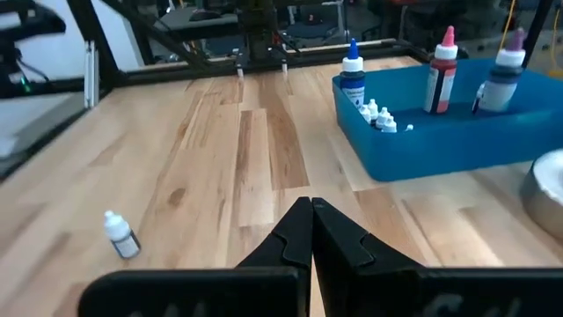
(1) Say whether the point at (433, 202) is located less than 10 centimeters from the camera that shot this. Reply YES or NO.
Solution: NO
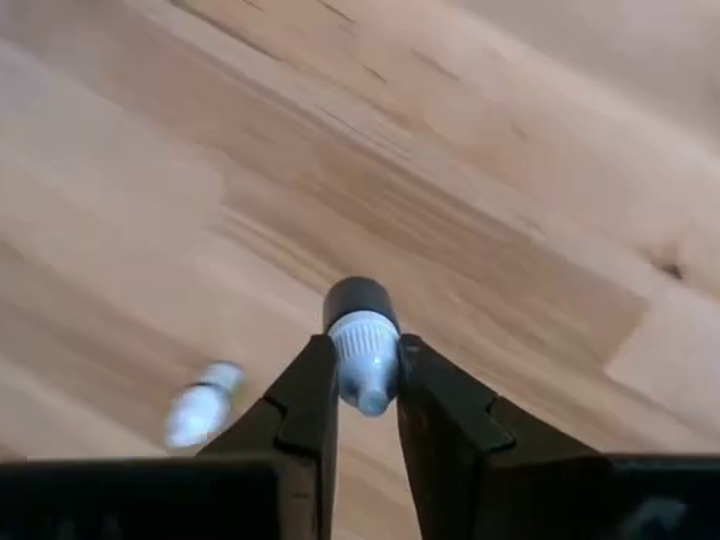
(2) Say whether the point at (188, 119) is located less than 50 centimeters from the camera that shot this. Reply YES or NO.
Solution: YES
